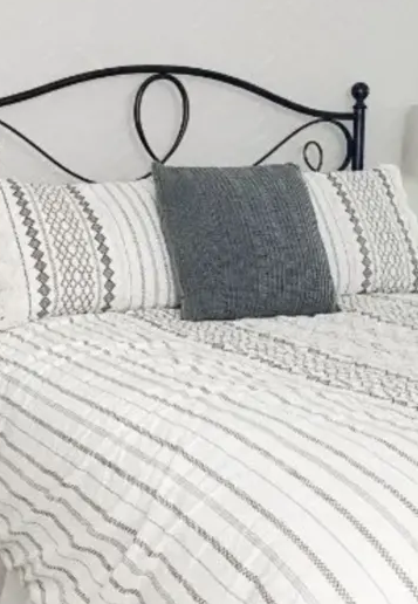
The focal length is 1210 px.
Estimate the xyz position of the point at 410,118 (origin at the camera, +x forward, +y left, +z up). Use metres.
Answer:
(3.98, -0.66, 0.60)

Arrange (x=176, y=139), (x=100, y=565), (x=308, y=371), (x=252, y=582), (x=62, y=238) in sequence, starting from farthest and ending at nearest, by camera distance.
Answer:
(x=176, y=139), (x=62, y=238), (x=308, y=371), (x=100, y=565), (x=252, y=582)

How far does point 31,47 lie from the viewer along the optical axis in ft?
10.9

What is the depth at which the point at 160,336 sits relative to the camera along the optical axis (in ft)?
8.93

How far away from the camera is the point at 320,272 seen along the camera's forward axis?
3.09m

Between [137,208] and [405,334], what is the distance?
78cm

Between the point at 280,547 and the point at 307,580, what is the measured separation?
0.08 metres

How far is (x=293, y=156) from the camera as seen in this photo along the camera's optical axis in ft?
12.7

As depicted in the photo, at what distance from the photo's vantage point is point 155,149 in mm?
3591

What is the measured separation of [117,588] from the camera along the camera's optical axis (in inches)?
73.1

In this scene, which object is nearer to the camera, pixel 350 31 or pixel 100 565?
pixel 100 565

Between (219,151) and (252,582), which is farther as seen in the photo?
(219,151)

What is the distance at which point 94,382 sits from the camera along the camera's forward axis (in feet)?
7.59

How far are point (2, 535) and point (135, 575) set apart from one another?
55 cm

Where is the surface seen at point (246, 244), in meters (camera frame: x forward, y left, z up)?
(3.01, -0.09, 0.14)

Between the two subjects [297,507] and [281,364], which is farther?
[281,364]

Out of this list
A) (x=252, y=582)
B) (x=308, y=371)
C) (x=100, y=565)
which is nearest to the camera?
(x=252, y=582)

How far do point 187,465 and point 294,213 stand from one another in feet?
4.57

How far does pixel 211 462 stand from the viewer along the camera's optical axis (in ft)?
6.00

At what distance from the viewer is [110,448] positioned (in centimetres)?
204

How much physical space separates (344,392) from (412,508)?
0.59 meters

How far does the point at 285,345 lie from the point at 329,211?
0.83 m

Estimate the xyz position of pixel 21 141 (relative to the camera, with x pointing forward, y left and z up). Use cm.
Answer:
(336, 53, 45)
